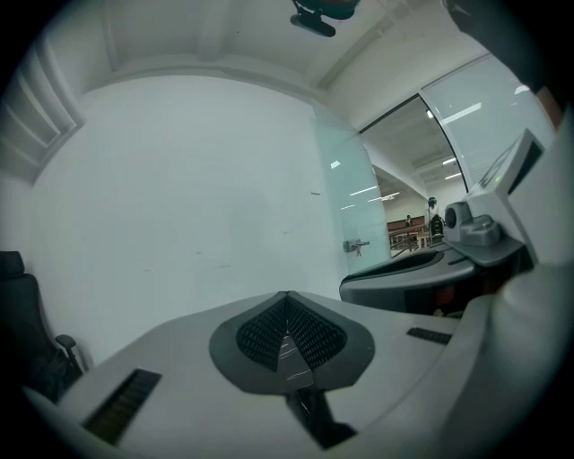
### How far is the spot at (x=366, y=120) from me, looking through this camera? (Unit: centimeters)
124.7 cm

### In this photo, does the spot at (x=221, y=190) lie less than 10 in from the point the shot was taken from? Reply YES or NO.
NO

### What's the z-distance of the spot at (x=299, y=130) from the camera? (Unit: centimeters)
96.8 cm

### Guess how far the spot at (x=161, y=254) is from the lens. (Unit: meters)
0.481 m

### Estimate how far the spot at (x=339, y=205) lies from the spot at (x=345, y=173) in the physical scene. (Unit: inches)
13.5 in

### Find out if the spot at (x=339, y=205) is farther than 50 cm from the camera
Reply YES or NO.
YES

